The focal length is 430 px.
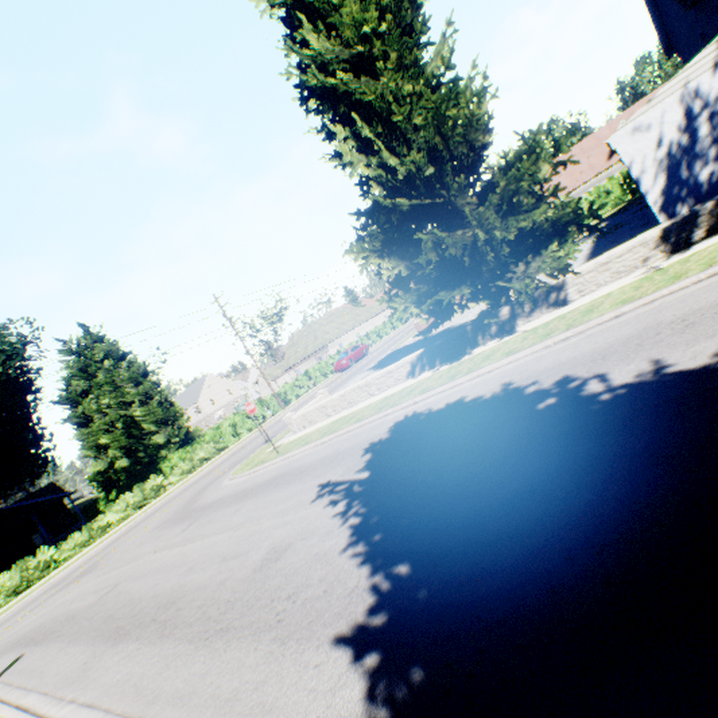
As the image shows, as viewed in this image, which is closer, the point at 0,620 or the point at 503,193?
the point at 503,193

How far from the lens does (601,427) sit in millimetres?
5149

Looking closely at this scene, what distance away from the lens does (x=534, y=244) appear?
1280 centimetres

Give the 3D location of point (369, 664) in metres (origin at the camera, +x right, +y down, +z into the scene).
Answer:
(0.09, 2.61, 3.83)

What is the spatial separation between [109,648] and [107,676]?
1262mm

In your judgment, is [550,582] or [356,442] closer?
[550,582]

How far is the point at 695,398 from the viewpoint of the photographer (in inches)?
181

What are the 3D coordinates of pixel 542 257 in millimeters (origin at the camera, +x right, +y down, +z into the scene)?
(4869, -2712, 11384)

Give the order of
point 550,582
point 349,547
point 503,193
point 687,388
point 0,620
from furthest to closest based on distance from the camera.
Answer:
1. point 0,620
2. point 503,193
3. point 349,547
4. point 687,388
5. point 550,582

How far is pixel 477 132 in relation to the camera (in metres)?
11.6

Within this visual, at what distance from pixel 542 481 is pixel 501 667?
7.17ft

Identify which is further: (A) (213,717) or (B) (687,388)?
(B) (687,388)

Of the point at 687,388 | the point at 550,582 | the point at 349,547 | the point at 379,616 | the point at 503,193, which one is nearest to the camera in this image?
the point at 550,582

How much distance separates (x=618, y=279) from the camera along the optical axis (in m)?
11.0

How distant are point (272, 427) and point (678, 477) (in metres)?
27.6

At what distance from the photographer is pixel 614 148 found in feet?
42.1

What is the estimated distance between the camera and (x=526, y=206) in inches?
448

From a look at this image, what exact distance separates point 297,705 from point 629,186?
137ft

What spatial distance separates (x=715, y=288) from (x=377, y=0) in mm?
11883

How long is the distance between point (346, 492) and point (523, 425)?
358cm

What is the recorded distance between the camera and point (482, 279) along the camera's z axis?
1225 centimetres

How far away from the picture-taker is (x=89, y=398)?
52083 millimetres

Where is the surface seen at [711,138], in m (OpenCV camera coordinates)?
(9.75, -6.13, 11.71)
